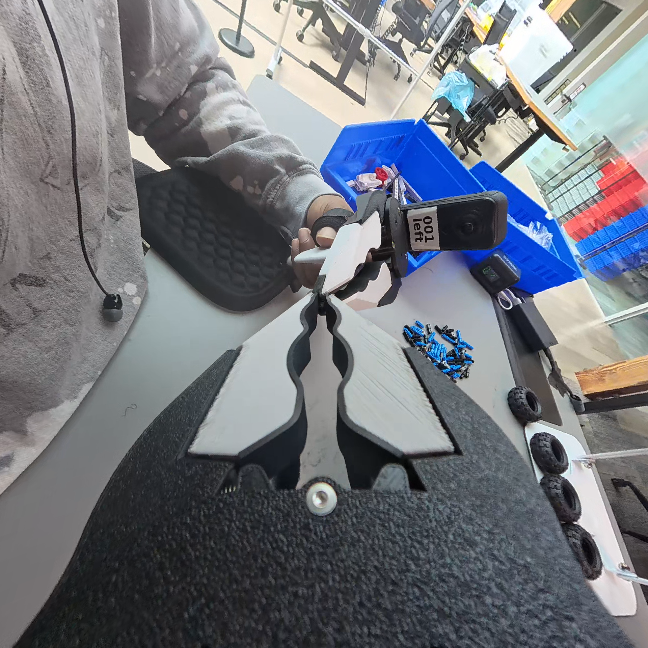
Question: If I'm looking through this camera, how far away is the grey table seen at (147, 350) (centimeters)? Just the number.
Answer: 23.1

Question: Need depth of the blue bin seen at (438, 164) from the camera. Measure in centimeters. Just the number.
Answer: 55.1

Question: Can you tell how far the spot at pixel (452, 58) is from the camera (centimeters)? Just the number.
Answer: 389.1

